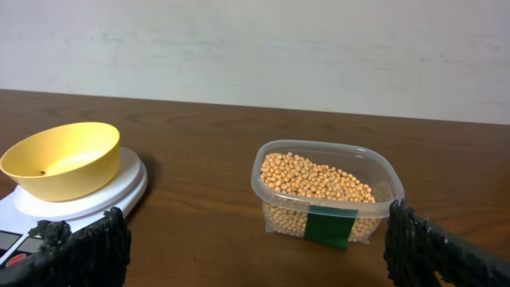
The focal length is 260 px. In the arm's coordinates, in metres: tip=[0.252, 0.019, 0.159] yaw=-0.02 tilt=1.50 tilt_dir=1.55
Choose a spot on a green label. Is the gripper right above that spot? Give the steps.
Green label: pixel (328, 228)
Going straight down, the gripper lands: below the picture
Offset right in the picture ~ 0.078 m
Offset up in the picture ~ 0.125 m
Picture right, in the arm's axes = (cos(yaw), sin(yaw)) = (cos(-0.02), sin(-0.02)) = (1.000, -0.020)
Picture up, in the arm's axes = (-sin(yaw), cos(yaw)) = (0.020, 1.000)
Move = offset right * picture right + offset up * picture up = 0.078 * (1.000, -0.020) + 0.125 * (0.020, 1.000) = (0.081, 0.123) m
Target = tip + move = (0.252, 0.019) + (0.081, 0.123) = (0.333, 0.142) m
Length of the move = sqrt(0.081**2 + 0.123**2) = 0.147 m
Lined up (within 0.02 m)? 0.147 >= 0.02, so no
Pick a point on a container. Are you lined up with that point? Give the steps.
Container: pixel (292, 211)
Going straight down, the gripper lands: below the picture
Offset right in the picture ~ 0.039 m
Offset up in the picture ~ 0.127 m
Picture right, in the arm's axes = (cos(yaw), sin(yaw)) = (cos(-0.02), sin(-0.02)) = (1.000, -0.020)
Picture up, in the arm's axes = (-sin(yaw), cos(yaw)) = (0.020, 1.000)
Move = offset right * picture right + offset up * picture up = 0.039 * (1.000, -0.020) + 0.127 * (0.020, 1.000) = (0.042, 0.126) m
Target = tip + move = (0.252, 0.019) + (0.042, 0.126) = (0.294, 0.145) m
Length of the move = sqrt(0.042**2 + 0.126**2) = 0.133 m
Lined up (within 0.02 m)? 0.133 >= 0.02, so no
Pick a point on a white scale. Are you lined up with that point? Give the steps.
White scale: pixel (24, 210)
Going straight down, the gripper lands: below the picture
Offset right in the picture ~ -0.252 m
Offset up in the picture ~ 0.144 m
Picture right, in the arm's axes = (cos(yaw), sin(yaw)) = (cos(-0.02), sin(-0.02)) = (1.000, -0.020)
Picture up, in the arm's axes = (-sin(yaw), cos(yaw)) = (0.020, 1.000)
Move = offset right * picture right + offset up * picture up = -0.252 * (1.000, -0.020) + 0.144 * (0.020, 1.000) = (-0.249, 0.149) m
Target = tip + move = (0.252, 0.019) + (-0.249, 0.149) = (0.003, 0.168) m
Length of the move = sqrt((-0.249)**2 + 0.149**2) = 0.290 m
Lined up (within 0.02 m)? 0.290 >= 0.02, so no
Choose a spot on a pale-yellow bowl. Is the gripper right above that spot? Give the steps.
Pale-yellow bowl: pixel (60, 163)
Going straight down, the gripper lands: below the picture
Offset right in the picture ~ -0.243 m
Offset up in the picture ~ 0.203 m
Picture right, in the arm's axes = (cos(yaw), sin(yaw)) = (cos(-0.02), sin(-0.02)) = (1.000, -0.020)
Picture up, in the arm's axes = (-sin(yaw), cos(yaw)) = (0.020, 1.000)
Move = offset right * picture right + offset up * picture up = -0.243 * (1.000, -0.020) + 0.203 * (0.020, 1.000) = (-0.239, 0.208) m
Target = tip + move = (0.252, 0.019) + (-0.239, 0.208) = (0.013, 0.227) m
Length of the move = sqrt((-0.239)**2 + 0.208**2) = 0.317 m
Lined up (within 0.02 m)? 0.317 >= 0.02, so no
